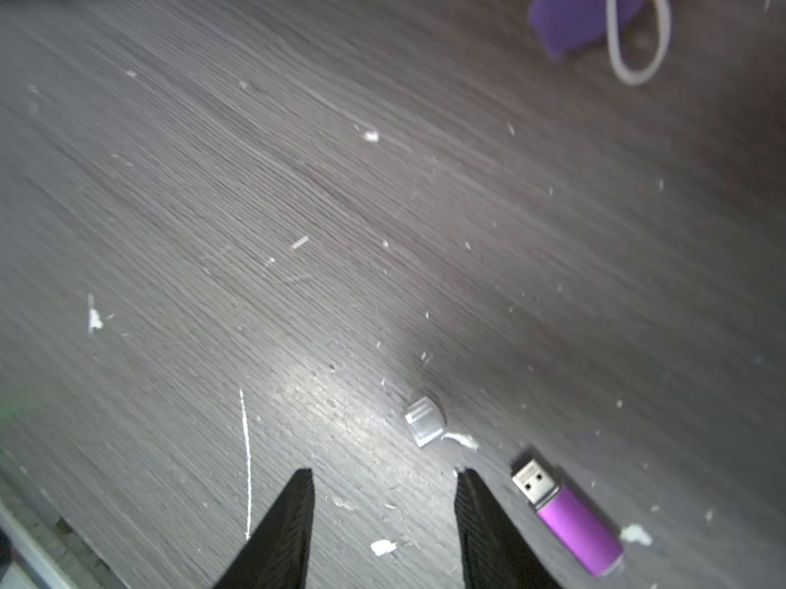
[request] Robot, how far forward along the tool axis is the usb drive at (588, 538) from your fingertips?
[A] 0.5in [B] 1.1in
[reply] A
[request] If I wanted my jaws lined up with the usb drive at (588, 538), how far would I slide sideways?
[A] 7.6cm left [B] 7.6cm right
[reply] B
